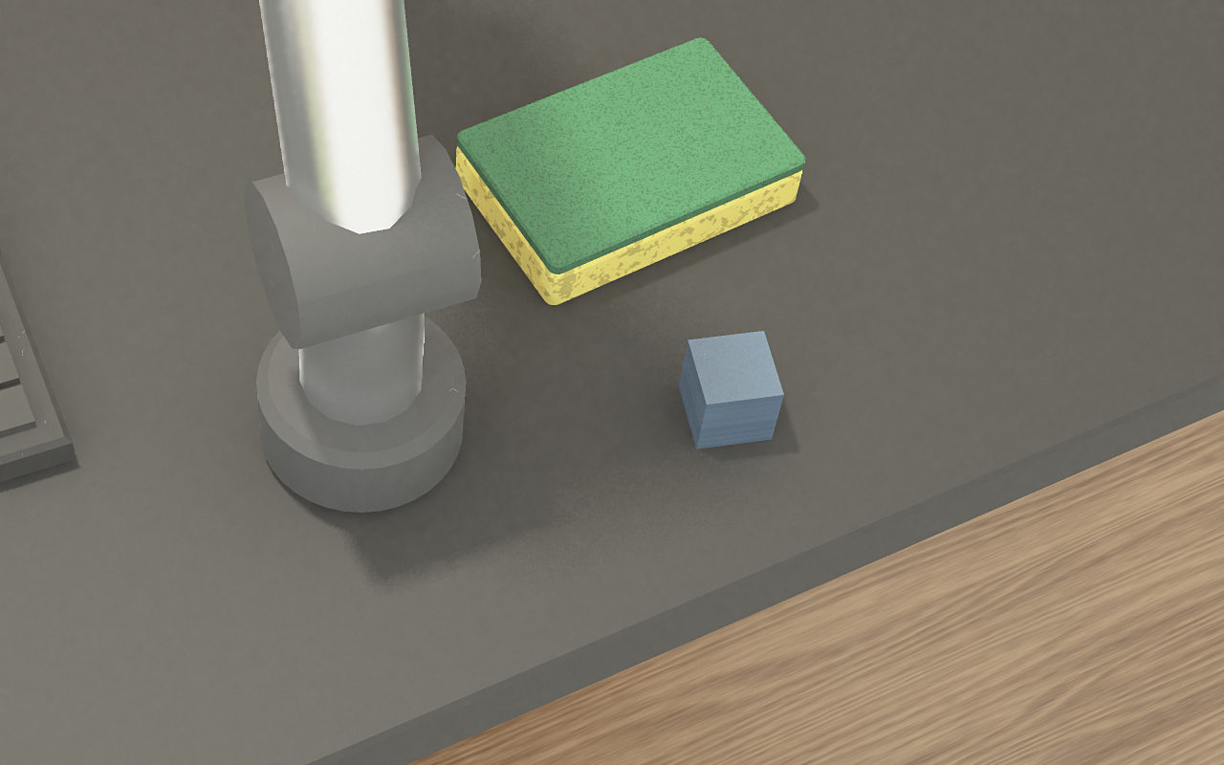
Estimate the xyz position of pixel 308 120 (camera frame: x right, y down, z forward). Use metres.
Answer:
(-0.087, -0.075, 0.623)

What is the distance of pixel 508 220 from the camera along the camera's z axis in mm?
798

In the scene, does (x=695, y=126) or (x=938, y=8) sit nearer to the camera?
(x=695, y=126)

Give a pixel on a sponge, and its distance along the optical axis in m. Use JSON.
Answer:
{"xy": [627, 169], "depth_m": 0.807}

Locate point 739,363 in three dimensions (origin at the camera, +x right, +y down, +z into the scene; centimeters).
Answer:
(4.4, -0.7, 75.8)

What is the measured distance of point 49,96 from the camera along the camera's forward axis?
0.835m

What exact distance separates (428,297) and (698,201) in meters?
0.168

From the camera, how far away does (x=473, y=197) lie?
2.688 feet

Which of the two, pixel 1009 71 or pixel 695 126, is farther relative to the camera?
pixel 1009 71

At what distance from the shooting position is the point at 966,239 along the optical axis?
83.7cm

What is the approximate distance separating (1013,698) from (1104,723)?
7.7 centimetres

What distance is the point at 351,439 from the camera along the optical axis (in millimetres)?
716

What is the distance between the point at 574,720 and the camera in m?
1.749

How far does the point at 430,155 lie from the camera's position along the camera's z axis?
661 mm

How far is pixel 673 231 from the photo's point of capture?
804 mm

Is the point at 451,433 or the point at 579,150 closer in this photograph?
the point at 451,433

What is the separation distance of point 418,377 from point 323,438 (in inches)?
1.46
